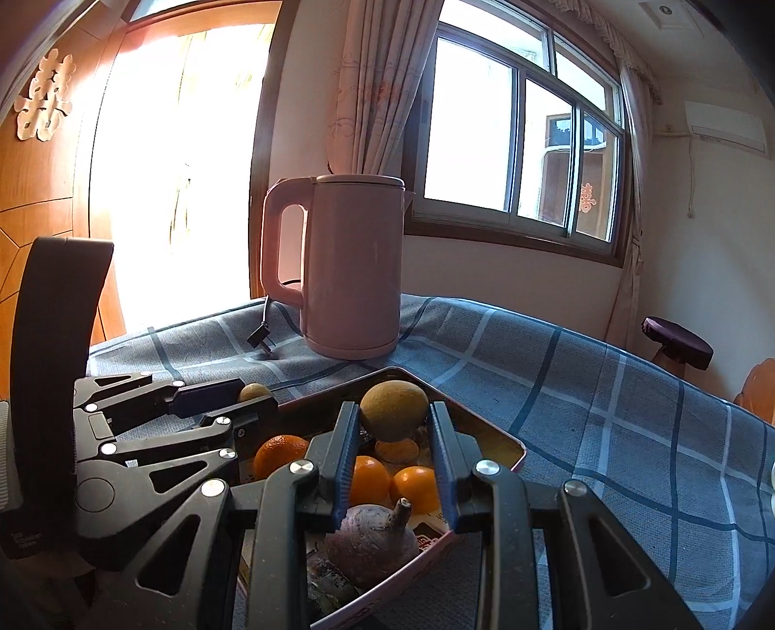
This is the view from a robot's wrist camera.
### Using the camera axes x right, y down, z forward, what are the x, y, z coordinates of the pink kettle in centimeters?
(-5.2, -4.0, 35.7)

### Using the camera axes x right, y down, z forward, what are the x, y, z coordinates of the lid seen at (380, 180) in centimeters?
(-1.1, -17.5, 30.8)

